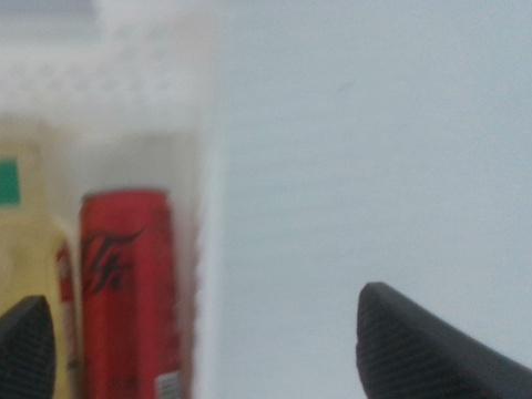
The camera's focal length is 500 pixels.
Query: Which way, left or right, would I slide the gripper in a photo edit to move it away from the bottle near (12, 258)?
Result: right
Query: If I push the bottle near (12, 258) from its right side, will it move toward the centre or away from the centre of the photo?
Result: away from the centre
